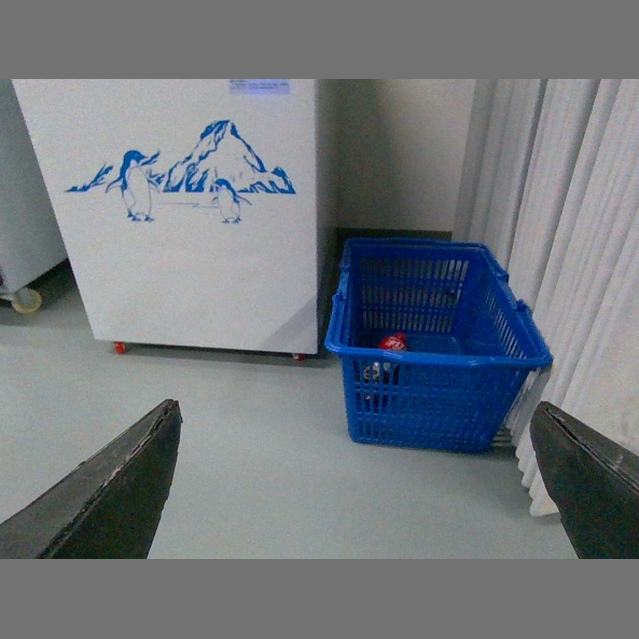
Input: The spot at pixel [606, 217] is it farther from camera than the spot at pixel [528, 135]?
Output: No
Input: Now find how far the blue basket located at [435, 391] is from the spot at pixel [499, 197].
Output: 43.8 centimetres
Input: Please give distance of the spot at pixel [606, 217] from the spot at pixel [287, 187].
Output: 49.2 centimetres
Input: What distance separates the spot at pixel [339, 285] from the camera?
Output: 82.3 centimetres
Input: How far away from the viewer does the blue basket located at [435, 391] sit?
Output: 71.7 centimetres
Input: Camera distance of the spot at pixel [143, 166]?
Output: 77.1 centimetres
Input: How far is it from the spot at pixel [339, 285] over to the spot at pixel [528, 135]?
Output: 41.1 centimetres
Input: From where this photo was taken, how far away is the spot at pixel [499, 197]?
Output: 87.5 centimetres
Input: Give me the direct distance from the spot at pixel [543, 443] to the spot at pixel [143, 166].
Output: 82.7 centimetres
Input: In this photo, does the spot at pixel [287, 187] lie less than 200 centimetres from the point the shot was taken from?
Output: Yes
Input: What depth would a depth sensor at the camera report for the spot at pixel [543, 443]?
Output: 9.6 centimetres
